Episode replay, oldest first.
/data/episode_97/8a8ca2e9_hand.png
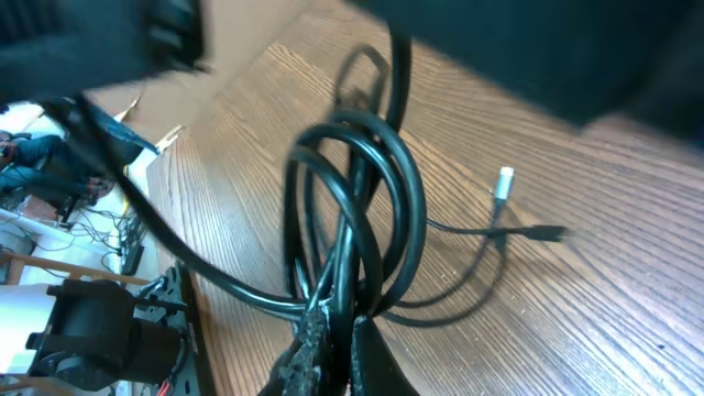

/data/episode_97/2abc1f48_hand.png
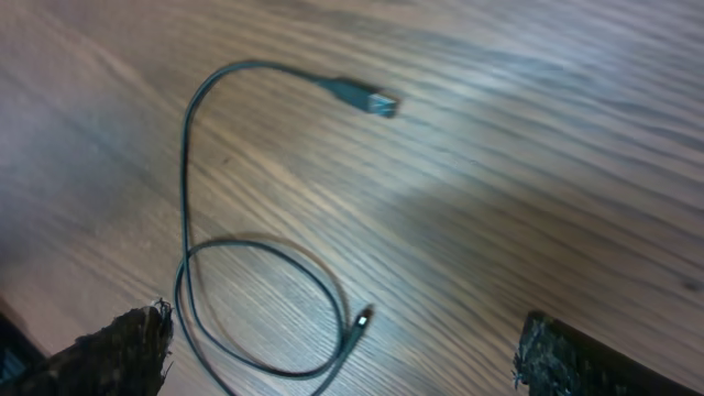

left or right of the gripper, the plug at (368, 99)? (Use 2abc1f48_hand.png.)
Right.

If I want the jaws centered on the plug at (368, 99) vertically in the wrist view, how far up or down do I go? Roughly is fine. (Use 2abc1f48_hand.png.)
36 mm up.

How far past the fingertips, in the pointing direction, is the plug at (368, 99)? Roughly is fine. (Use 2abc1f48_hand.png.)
138 mm.

